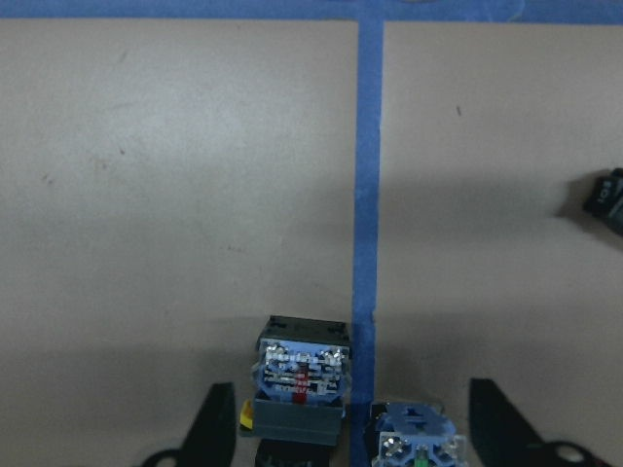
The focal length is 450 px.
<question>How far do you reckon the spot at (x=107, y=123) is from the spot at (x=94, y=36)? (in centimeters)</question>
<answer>about 3.4cm</answer>
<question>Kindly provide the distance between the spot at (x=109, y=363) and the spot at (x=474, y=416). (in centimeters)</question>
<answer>about 14.8cm</answer>
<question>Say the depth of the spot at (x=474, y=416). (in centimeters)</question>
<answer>about 14.5cm</answer>
